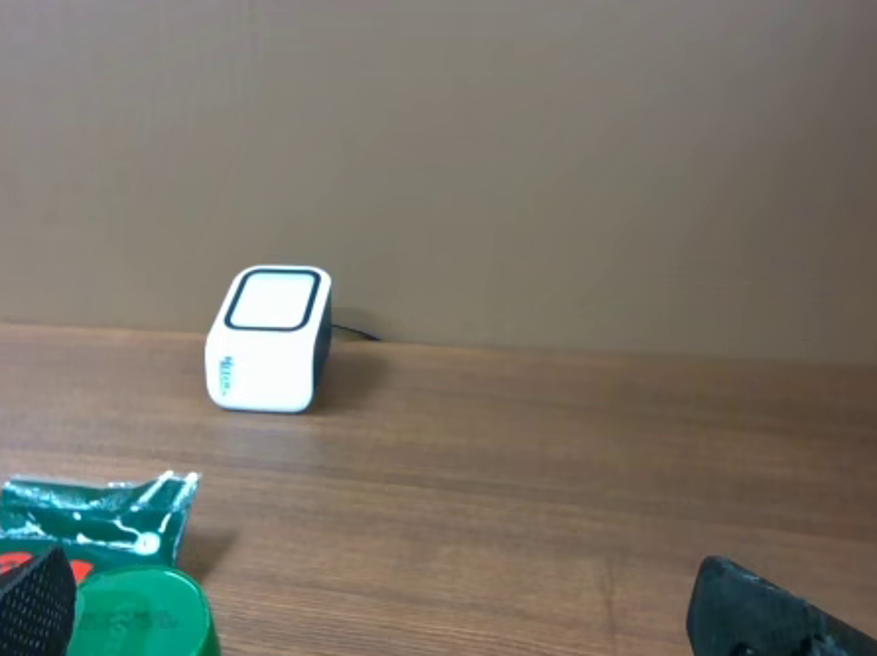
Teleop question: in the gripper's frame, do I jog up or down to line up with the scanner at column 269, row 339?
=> down
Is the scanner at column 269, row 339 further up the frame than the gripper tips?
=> yes
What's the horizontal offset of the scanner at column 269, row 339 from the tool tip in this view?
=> 9.4 cm left
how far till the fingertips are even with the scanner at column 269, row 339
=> 39.8 cm
